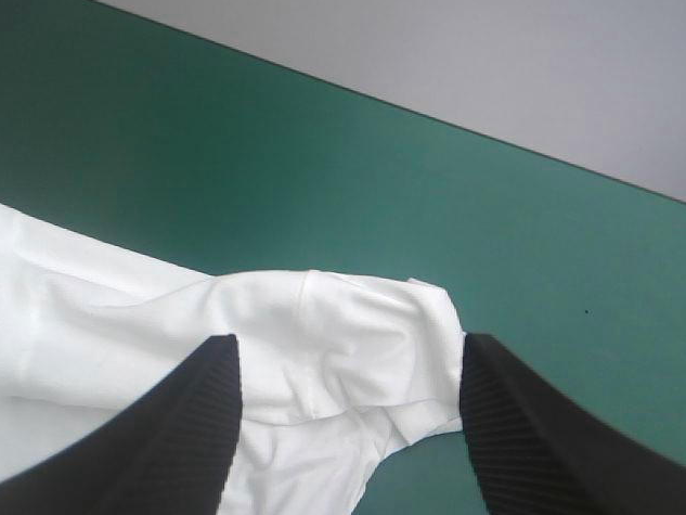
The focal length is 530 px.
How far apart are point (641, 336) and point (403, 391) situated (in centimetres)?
17.1

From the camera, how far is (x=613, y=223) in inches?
16.17

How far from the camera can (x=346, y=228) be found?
15.50 inches

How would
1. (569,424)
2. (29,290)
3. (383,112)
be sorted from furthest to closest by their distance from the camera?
(383,112), (29,290), (569,424)

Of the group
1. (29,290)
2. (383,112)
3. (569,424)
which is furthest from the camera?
(383,112)

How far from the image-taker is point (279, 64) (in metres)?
0.466

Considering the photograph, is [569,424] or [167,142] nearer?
[569,424]

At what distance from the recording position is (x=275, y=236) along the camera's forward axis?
38.7 centimetres

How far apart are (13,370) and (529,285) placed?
0.337m

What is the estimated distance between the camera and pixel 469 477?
0.328 m

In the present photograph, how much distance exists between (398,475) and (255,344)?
117 millimetres

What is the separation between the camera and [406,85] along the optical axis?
465 mm

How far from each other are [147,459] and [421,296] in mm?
300

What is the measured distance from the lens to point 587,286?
386 millimetres

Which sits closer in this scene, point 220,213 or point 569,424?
point 569,424

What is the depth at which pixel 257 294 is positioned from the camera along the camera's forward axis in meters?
0.359

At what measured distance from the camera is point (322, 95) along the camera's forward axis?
0.448 meters

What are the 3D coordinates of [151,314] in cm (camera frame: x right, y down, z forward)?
(-12.1, 3.6, 34.1)

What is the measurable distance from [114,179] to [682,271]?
423mm

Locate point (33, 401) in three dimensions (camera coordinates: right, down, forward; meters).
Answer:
(-0.181, 0.084, 0.320)

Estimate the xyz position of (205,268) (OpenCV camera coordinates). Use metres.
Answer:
(-0.095, 0.007, 0.372)

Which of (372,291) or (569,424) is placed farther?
(372,291)

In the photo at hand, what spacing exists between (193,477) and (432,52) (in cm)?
42.2
